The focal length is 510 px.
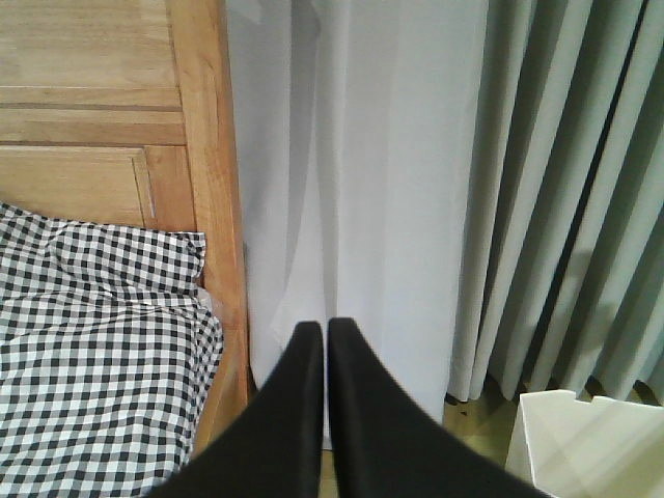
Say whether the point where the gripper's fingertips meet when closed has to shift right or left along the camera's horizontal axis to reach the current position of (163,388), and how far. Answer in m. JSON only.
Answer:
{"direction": "left", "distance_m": 0.193}

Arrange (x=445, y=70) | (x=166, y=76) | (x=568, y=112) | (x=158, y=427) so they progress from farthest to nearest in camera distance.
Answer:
(x=568, y=112), (x=445, y=70), (x=166, y=76), (x=158, y=427)

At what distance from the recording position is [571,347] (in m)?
1.22

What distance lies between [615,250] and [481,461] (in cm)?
116.0

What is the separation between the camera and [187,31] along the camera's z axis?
0.69 metres

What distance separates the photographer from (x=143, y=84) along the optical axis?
2.384ft

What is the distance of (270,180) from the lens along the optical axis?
913 mm

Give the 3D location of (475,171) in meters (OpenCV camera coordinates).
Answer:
(0.296, -0.106, 0.980)

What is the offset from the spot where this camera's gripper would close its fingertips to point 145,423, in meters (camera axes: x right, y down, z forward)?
(-0.201, 0.196, 0.477)

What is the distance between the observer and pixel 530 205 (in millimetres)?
1008

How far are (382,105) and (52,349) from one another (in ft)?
1.93

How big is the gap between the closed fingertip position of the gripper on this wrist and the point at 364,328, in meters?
0.88

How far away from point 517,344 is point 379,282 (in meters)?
0.45

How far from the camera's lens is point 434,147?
85.7cm

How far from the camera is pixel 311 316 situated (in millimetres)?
973

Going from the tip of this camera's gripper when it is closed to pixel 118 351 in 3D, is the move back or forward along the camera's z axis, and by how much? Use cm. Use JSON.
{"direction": "forward", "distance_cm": 54.2}

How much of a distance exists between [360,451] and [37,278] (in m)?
0.79

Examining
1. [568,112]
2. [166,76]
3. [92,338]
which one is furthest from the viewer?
[568,112]

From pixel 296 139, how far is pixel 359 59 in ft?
0.60

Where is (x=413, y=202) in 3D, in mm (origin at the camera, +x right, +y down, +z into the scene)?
(163, -43, 899)

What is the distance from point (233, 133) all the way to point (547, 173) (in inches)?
24.76

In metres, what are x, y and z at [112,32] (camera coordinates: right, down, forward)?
(-0.278, -0.262, 0.696)

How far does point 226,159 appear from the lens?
76.8cm

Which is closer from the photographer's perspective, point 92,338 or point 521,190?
point 92,338

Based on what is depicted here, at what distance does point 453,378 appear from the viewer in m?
1.23

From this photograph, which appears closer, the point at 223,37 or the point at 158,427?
the point at 158,427

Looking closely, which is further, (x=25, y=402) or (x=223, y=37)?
(x=223, y=37)
